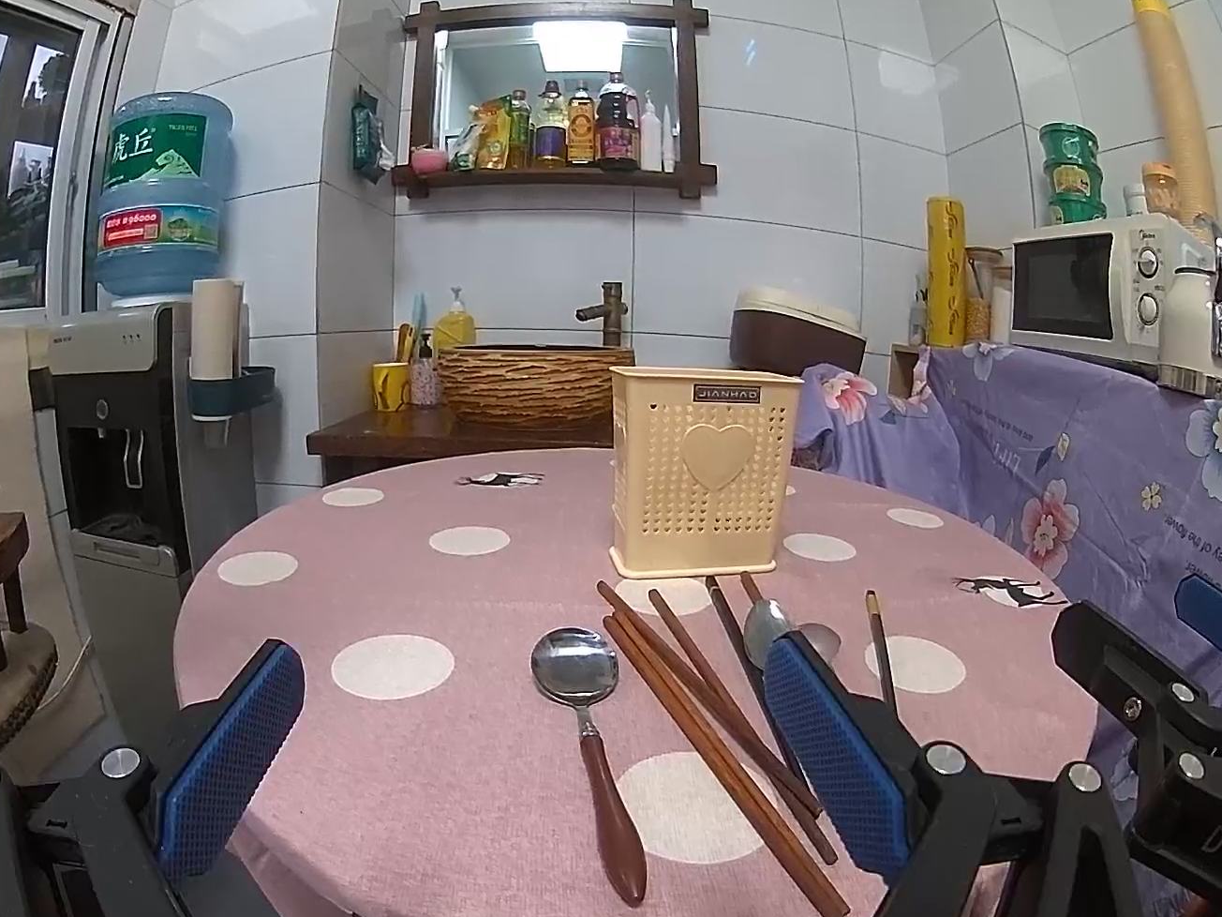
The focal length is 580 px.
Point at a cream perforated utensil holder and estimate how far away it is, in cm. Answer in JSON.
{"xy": [701, 437], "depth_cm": 40.3}
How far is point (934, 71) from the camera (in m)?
1.021
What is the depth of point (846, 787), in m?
0.070
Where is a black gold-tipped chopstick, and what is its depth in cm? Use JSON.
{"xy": [872, 607], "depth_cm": 36.1}
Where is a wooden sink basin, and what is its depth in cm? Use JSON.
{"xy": [503, 386], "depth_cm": 97.3}
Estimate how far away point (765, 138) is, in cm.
117.5
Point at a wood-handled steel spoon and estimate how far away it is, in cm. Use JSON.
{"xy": [576, 669], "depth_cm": 28.5}
